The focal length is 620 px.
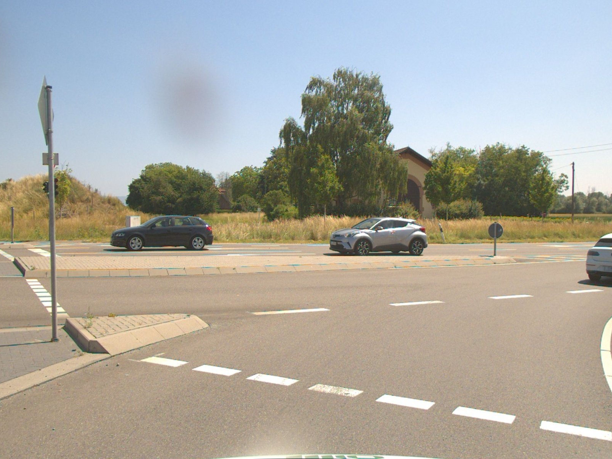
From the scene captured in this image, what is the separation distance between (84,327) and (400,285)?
30.5ft

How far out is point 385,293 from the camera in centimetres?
1395

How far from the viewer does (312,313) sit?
10732 millimetres

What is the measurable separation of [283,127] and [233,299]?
54.3 meters

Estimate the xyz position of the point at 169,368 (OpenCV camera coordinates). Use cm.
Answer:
(-141, 137, 640)

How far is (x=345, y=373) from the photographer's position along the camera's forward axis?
6.54 metres

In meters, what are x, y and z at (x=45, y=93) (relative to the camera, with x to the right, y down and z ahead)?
(-3.07, -1.53, 7.26)

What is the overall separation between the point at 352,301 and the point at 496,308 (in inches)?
110

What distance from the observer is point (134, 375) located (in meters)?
6.17

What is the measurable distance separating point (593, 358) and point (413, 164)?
66.1 metres

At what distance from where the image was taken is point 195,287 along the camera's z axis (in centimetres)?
1398

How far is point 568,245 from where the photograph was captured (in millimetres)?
34627

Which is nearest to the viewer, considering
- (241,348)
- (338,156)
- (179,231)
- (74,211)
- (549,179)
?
(241,348)

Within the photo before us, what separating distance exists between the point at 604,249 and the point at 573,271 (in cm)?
394

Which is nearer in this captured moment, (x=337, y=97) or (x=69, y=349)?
(x=69, y=349)

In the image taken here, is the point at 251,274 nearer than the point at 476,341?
No

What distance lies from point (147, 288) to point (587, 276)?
41.9ft

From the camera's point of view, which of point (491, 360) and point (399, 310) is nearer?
point (491, 360)

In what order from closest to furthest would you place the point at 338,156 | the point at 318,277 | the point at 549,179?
the point at 318,277, the point at 549,179, the point at 338,156

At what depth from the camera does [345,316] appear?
10497 mm

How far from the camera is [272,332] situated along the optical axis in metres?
8.76

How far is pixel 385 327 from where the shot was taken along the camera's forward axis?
9.38m

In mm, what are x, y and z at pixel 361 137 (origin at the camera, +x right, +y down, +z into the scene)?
(5564, -8749, 61682)
